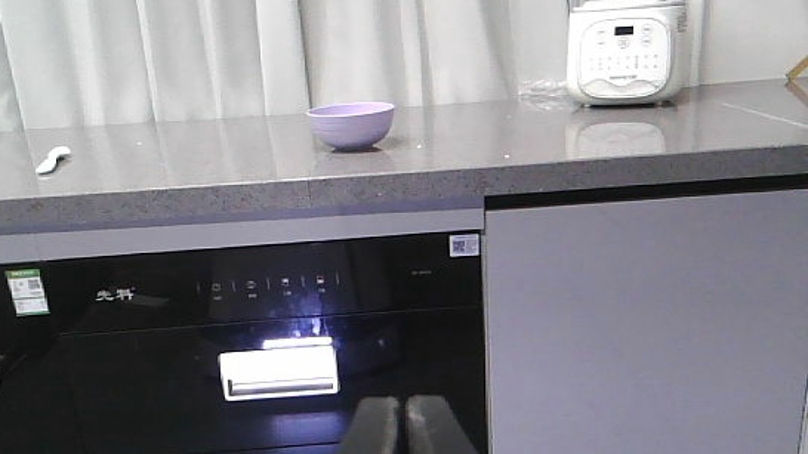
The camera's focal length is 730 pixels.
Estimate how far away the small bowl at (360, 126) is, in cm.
106.7
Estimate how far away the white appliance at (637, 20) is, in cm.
119.3
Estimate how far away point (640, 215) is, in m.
0.968
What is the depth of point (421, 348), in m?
1.039
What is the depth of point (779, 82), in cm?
145.5
